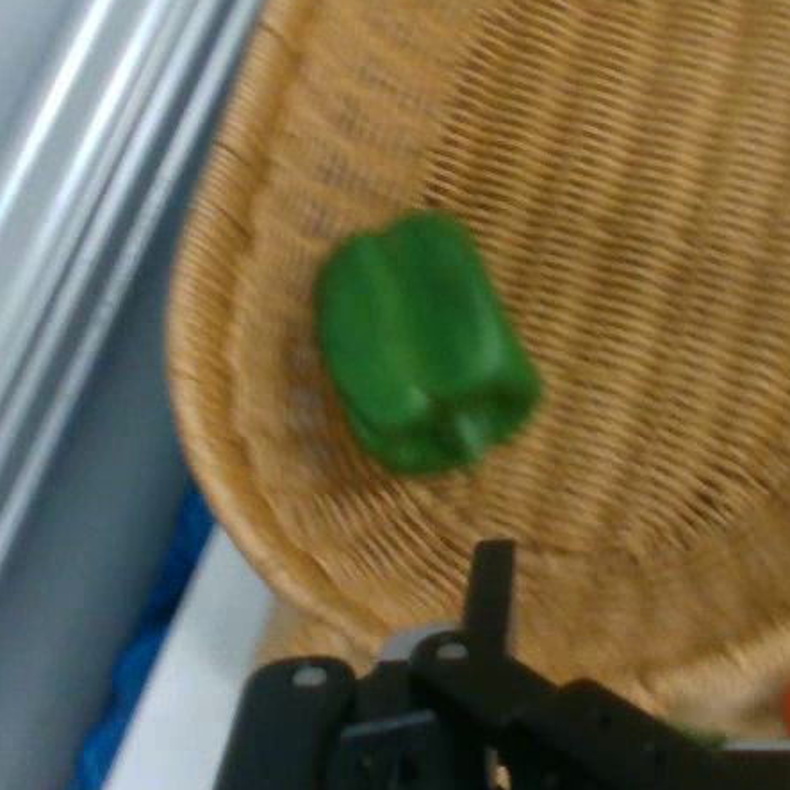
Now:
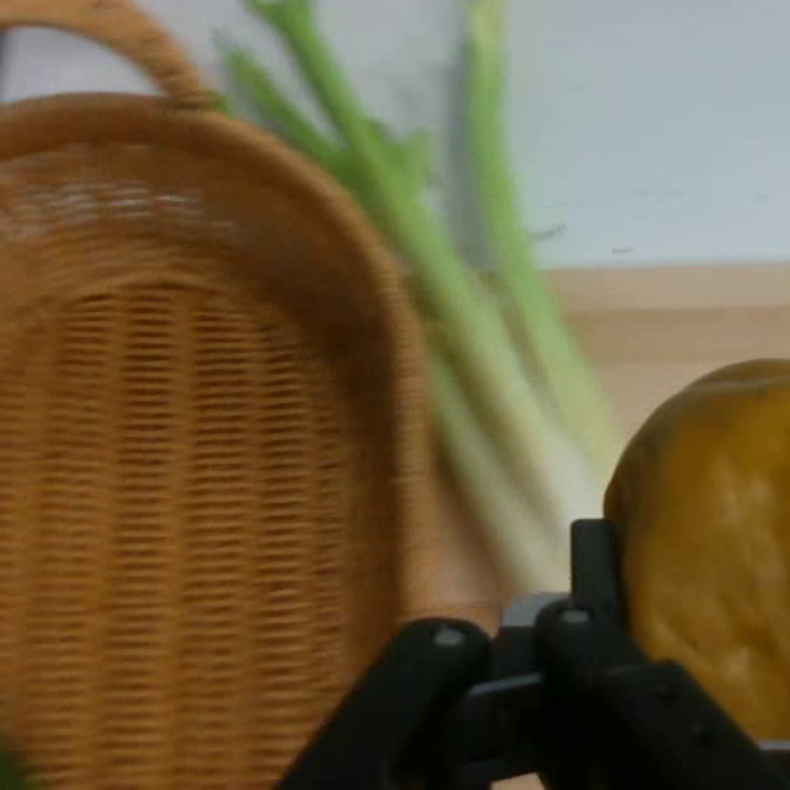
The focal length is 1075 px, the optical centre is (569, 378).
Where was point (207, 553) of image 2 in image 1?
[720, 189]
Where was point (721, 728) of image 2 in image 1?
on the gripper
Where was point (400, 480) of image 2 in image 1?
out of view
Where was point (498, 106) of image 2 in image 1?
out of view
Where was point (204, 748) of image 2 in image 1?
[693, 366]
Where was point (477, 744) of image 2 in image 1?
moved
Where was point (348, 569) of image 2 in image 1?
out of view
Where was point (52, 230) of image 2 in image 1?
out of view
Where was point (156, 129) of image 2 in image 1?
out of view
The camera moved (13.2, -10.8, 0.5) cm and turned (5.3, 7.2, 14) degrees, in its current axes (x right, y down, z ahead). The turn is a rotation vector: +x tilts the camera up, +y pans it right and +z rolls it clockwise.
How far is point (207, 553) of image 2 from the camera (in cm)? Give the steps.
Match in image 1: (720, 189)
Lens distortion: small
Without the rotation = (720, 189) rotated by (-5.3, -7.2, -14) degrees = (547, 276)
Shift in x = 547 - 207 = 340 px
Pixels from centre = 547 - 569 = -22 px
Depth = (focal length * move right - pixels from centre * move ahead) / shift = (1075 * 13.2 - (-22) * 0.5) / 340 = (14190 - (-11)) / 340 = 14201 / 340 = 41.8 cm
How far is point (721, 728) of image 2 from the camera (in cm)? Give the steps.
Match in image 1: it moves with the camera, so can't triangulate
Estimated depth ≈ 10.1 cm
